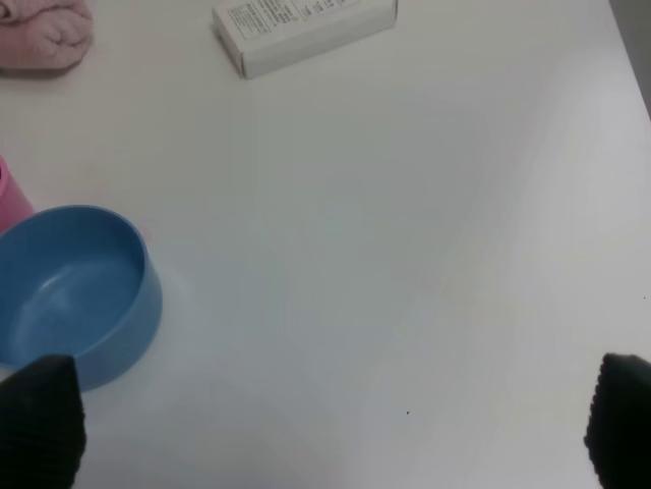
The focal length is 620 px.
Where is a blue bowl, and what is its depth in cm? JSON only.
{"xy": [70, 290], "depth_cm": 42.7}
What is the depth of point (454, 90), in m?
0.541
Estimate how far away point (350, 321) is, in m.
0.411
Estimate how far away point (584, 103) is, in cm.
52.7
